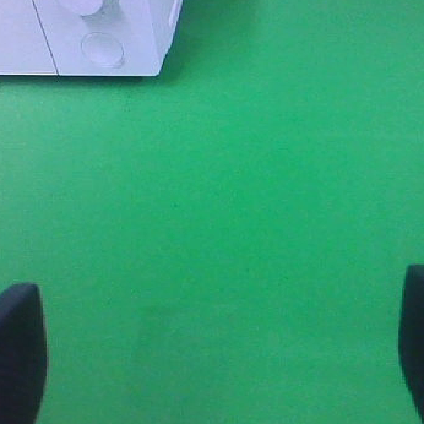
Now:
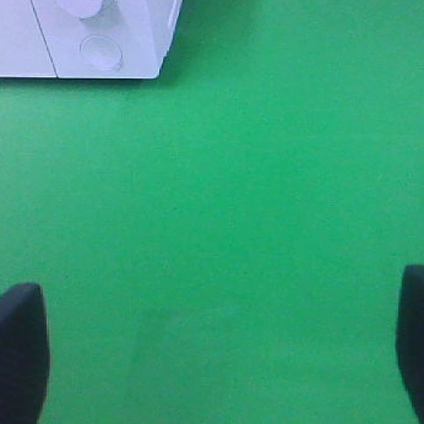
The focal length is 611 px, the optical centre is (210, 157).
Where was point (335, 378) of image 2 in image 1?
[336, 375]
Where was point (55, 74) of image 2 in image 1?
[56, 71]
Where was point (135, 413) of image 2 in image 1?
[136, 411]
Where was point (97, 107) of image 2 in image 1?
[98, 105]
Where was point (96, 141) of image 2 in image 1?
[97, 139]
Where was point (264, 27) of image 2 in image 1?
[265, 25]
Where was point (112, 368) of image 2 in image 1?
[112, 365]
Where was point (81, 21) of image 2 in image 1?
[82, 18]
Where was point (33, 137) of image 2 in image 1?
[34, 135]
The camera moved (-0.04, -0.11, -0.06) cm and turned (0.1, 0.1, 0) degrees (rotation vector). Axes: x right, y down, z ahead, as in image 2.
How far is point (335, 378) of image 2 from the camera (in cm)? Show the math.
Match in image 1: (336, 375)
Lens distortion: small
With the camera's turn undone = (336, 375) rotated by (-0.1, -0.1, 0) degrees = (335, 376)
Disparity in y = 376 − 378 = -2 px, too small to triangulate
Depth ≈ 35.4 cm
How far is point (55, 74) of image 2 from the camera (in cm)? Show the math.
Match in image 1: (56, 71)
Lens distortion: small
With the camera's turn undone = (56, 71) rotated by (-0.1, -0.1, 0) degrees = (55, 72)
Disparity in y = 72 − 74 = -2 px, too small to triangulate
Depth ≈ 53.2 cm
